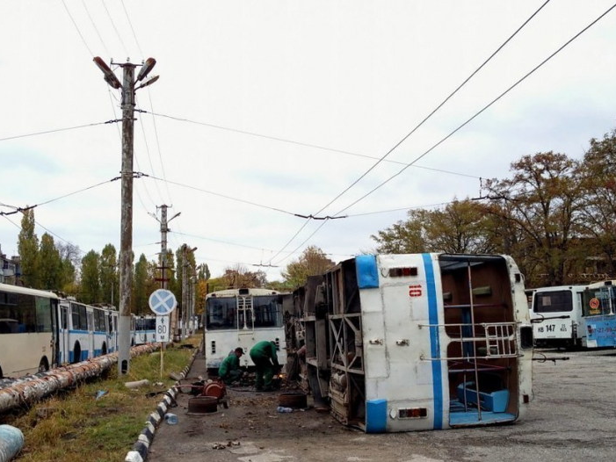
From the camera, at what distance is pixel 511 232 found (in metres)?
42.1

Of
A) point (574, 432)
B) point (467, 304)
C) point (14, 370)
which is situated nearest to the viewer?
point (574, 432)

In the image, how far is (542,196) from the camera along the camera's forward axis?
128 feet

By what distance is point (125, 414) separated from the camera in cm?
1046

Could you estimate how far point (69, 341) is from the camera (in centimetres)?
2266

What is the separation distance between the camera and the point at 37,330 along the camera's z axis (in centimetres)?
1769

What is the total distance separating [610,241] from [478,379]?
28621mm

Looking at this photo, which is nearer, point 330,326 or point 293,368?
point 330,326

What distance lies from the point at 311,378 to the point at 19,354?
25.6 feet

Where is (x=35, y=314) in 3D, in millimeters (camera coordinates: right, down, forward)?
(-7381, 2275, 17630)

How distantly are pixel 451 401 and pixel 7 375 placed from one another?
10.2 metres

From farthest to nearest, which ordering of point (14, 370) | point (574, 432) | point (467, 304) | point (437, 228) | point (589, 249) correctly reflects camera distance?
point (437, 228) → point (589, 249) → point (14, 370) → point (467, 304) → point (574, 432)

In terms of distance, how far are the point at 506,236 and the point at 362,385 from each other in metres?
35.3

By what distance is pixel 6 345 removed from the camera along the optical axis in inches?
580

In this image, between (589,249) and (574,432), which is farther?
(589,249)

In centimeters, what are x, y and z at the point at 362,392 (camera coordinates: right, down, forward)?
(79, 233, 938)

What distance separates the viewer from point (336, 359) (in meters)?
10.4

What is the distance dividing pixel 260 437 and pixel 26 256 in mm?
54971

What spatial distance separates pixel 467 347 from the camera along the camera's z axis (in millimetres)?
10568

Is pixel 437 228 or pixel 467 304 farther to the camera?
pixel 437 228

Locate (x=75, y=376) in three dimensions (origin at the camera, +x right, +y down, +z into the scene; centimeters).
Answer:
(-531, 332, 1485)

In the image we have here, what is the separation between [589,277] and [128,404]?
27.4 meters

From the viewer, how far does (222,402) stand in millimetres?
12759
